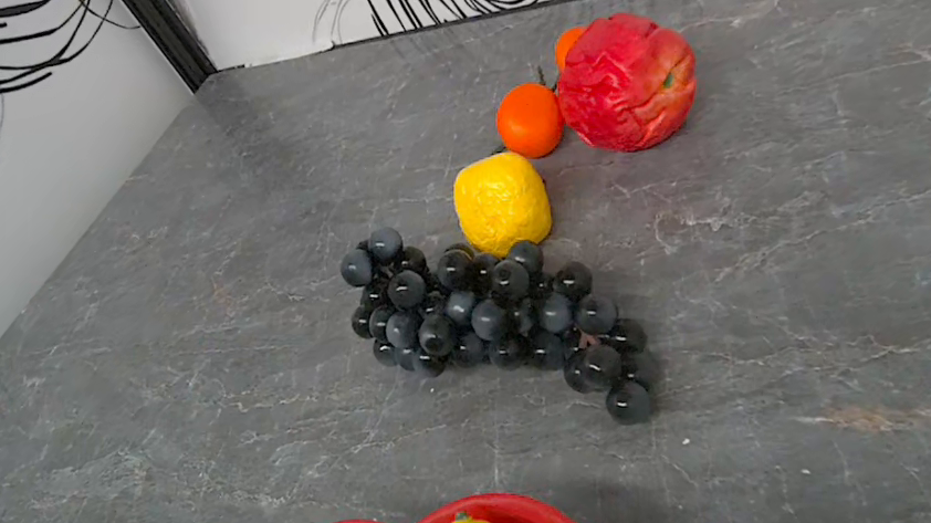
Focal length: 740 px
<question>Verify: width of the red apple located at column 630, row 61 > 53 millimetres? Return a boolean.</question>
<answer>true</answer>
